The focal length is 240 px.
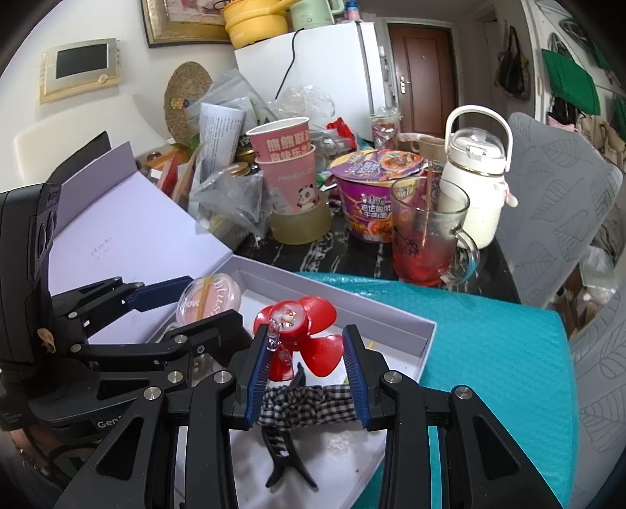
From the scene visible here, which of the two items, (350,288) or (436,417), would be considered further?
(350,288)

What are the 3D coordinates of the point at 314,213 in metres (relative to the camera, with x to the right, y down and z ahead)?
(0.009, -0.079, 0.354)

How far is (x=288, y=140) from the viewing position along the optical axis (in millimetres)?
270

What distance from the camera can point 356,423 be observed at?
162mm

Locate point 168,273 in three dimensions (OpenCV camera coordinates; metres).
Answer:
(-0.149, 0.006, 0.227)

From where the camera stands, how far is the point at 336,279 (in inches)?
11.28

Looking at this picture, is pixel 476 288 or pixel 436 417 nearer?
pixel 436 417

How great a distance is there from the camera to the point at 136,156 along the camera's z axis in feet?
1.24

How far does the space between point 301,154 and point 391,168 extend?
120 mm

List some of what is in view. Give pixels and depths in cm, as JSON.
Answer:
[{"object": "teal mat", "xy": [489, 341], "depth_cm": 17.9}, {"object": "black-and-white checked bow", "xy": [309, 403], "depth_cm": 14.5}, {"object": "small red fan", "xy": [297, 337], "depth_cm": 10.6}, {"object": "white handled bottle", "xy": [475, 172], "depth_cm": 22.1}]

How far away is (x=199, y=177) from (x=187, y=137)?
29.5 centimetres

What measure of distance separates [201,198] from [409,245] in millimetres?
234

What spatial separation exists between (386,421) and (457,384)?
15.8 cm

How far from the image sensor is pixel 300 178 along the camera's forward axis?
1.019 feet

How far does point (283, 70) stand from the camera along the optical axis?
620 mm

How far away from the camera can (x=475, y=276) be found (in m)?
0.26

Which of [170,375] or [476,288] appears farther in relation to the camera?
[476,288]

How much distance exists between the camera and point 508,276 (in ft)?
0.81
